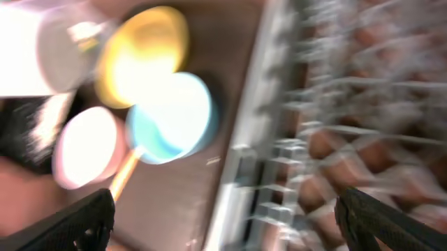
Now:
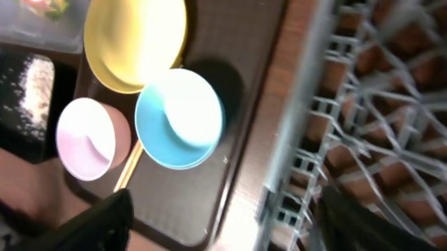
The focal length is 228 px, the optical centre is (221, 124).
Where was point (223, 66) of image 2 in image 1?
[214, 75]
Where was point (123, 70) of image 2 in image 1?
[130, 88]
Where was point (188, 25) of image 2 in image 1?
[187, 47]
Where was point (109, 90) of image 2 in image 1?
[116, 107]
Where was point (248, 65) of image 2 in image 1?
[236, 72]
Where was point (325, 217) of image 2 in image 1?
on the gripper
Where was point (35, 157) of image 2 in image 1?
[38, 171]
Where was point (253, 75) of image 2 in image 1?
[239, 80]
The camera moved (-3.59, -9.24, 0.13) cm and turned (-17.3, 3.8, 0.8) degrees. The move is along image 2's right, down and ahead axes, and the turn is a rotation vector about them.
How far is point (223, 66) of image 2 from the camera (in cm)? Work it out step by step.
Match in image 1: (214, 75)
Lens distortion: small
With the camera's turn undone = (214, 75) rotated by (17.3, -3.8, -0.8) degrees = (196, -5)
Parallax in y = -5 - 66 = -71 px
Pixels from centre = -5 - 124 = -129 px
Depth = (focal length * move down - pixels from centre * move ahead) / parallax = (228 * (-9.24) - (-129) * 0.13) / (-71) = (-2106.72 - (-16.77)) / (-71) = -2089.95 / (-71) = 29.4 cm
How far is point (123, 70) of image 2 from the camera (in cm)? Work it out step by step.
Match in image 1: (130, 88)
Lens distortion: small
With the camera's turn undone = (130, 88) rotated by (17.3, -3.8, -0.8) degrees = (100, 11)
Parallax in y = 11 - 70 = -59 px
Pixels from centre = 11 - 124 = -113 px
Depth = (focal length * move down - pixels from centre * move ahead) / parallax = (228 * (-9.24) - (-113) * 0.13) / (-59) = (-2106.72 - (-14.69)) / (-59) = -2092.03 / (-59) = 35.5 cm
